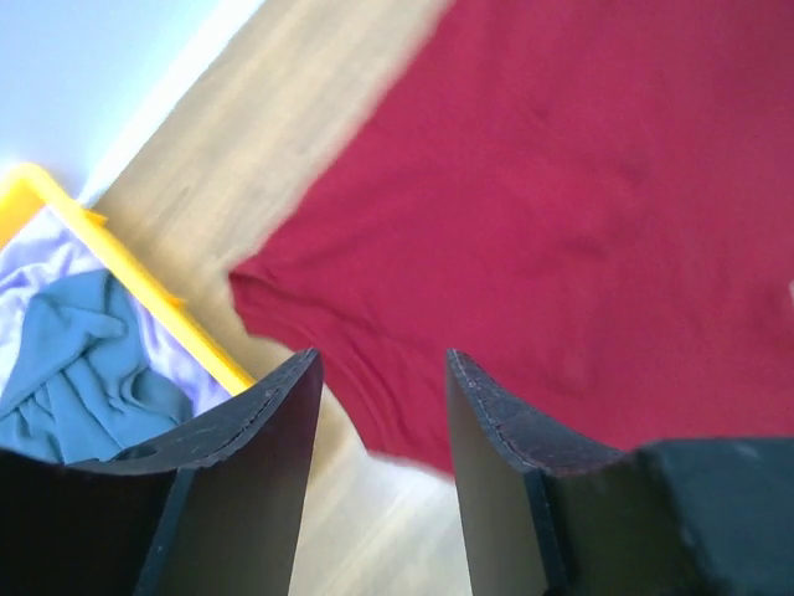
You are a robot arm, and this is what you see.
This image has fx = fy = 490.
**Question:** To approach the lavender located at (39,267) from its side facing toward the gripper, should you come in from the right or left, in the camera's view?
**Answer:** right

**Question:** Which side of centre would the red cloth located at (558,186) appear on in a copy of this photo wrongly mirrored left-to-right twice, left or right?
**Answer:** right

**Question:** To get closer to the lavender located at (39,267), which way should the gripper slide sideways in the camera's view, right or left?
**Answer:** left

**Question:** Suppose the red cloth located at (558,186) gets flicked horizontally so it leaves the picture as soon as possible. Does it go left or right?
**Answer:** right

